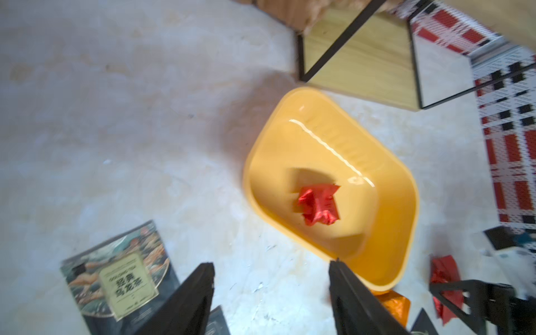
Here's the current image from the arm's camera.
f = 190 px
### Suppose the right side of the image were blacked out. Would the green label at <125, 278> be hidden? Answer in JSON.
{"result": "no"}

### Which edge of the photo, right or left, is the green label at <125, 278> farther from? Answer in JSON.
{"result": "right"}

